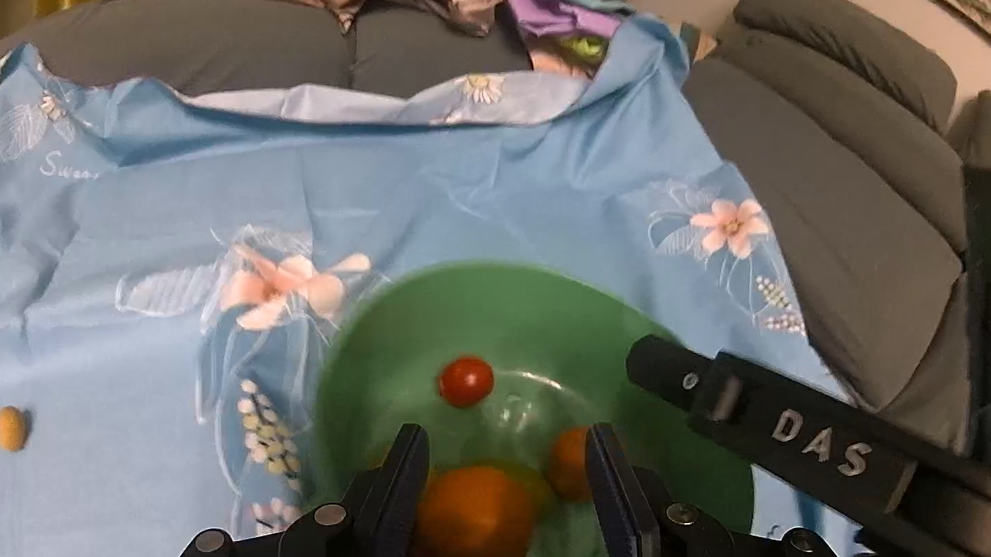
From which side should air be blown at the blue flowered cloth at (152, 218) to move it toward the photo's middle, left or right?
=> Left
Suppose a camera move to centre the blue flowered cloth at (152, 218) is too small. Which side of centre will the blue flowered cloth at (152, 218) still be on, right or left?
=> Left
